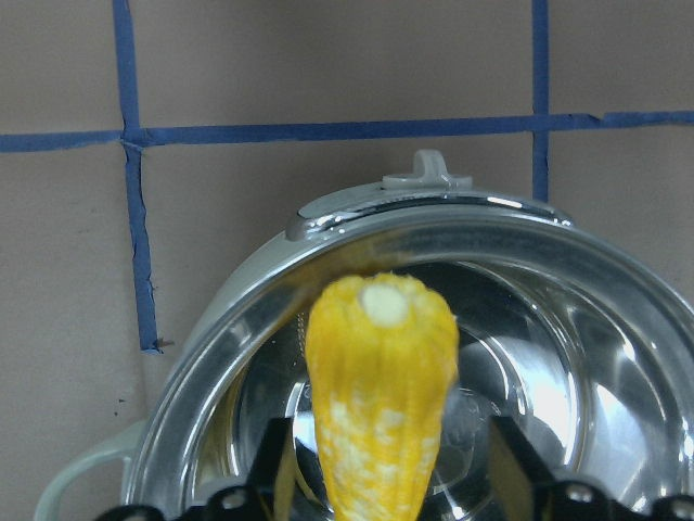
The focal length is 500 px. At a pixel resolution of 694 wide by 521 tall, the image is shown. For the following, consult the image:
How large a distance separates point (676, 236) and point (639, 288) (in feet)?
0.57

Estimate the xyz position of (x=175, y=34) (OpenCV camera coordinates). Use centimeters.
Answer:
(-9.8, -12.8, 28.1)

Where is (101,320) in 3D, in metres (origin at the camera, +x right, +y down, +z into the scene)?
(-0.146, 0.034, 0.296)

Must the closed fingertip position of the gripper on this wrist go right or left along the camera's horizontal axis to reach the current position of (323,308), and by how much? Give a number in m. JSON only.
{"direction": "left", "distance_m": 0.022}

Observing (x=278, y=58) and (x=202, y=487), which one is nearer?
(x=202, y=487)

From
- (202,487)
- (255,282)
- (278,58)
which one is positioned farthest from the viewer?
(278,58)

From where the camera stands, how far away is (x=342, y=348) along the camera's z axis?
0.578ft

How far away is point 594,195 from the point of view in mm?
315

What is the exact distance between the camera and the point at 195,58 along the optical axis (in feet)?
0.93

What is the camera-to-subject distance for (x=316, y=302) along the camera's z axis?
184 mm

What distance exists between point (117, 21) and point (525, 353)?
28.8cm

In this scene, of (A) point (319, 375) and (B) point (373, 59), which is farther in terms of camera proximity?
(B) point (373, 59)

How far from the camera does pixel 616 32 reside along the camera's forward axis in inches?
11.98

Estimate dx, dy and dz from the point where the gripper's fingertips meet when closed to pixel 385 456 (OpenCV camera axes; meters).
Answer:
(0.001, 0.015, 0.027)

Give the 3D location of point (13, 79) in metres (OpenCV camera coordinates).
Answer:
(-0.186, -0.101, 0.276)

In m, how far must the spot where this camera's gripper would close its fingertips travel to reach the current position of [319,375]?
0.04

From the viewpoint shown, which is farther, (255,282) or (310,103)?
(310,103)

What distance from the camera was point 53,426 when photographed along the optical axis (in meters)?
0.30

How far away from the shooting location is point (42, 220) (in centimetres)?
28.6

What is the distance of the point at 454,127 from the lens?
30.1cm

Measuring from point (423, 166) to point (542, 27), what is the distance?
0.531ft

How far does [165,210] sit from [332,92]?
0.389ft

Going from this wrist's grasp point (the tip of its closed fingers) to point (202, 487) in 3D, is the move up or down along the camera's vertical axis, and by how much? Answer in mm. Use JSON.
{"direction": "down", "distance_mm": 30}

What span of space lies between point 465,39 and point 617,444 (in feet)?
0.77

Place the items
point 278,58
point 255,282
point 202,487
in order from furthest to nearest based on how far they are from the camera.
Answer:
point 278,58 → point 202,487 → point 255,282

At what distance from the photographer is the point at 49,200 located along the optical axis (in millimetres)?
285

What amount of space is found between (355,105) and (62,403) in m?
0.25
